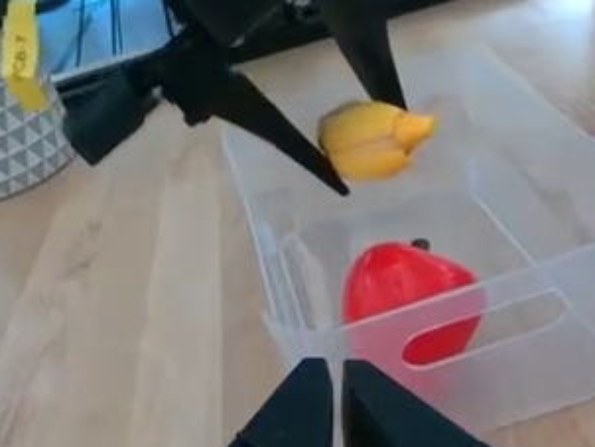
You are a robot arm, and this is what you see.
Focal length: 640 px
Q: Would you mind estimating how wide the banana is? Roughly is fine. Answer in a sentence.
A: Side to side, the width of the banana is about 29 millimeters.
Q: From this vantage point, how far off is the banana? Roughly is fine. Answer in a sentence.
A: The range from the camera to the banana is 249 millimeters.
